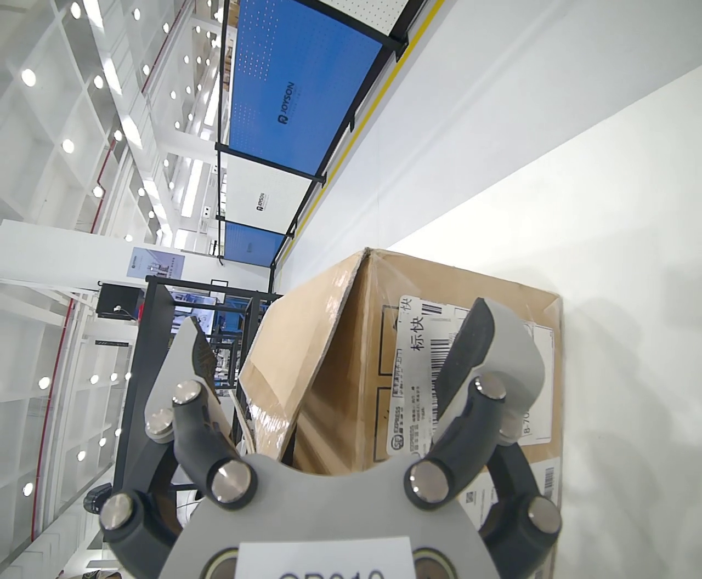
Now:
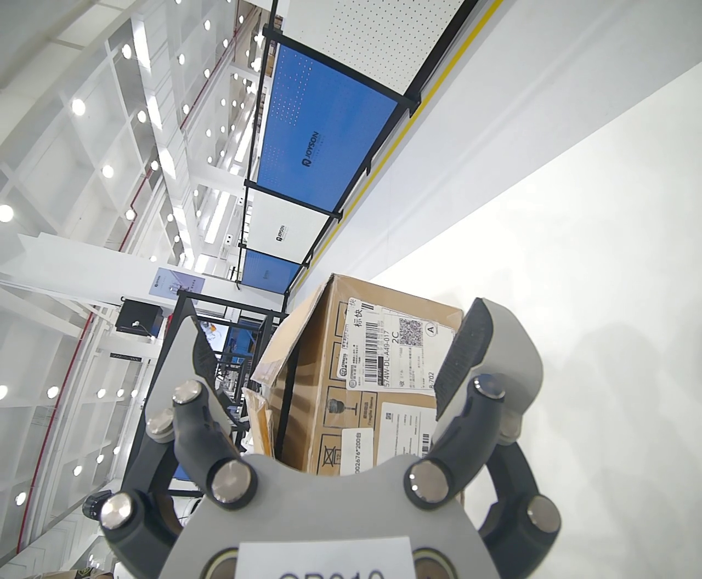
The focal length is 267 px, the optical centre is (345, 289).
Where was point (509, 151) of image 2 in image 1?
[516, 93]
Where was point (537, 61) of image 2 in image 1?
out of view
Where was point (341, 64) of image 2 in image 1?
[316, 0]
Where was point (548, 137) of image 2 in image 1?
[562, 75]
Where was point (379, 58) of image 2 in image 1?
out of view
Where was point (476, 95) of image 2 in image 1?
[473, 31]
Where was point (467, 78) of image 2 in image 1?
[462, 12]
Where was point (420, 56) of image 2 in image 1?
out of view
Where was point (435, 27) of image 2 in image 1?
out of view
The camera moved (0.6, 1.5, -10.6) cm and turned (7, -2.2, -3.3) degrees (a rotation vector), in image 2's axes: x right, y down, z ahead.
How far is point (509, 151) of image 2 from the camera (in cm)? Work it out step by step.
In image 1: (516, 93)
Lens distortion: too large to triangulate
Depth ≈ 100.9 cm
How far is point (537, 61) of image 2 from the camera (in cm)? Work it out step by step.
In image 1: out of view, so can't triangulate
Depth ≈ 96.7 cm
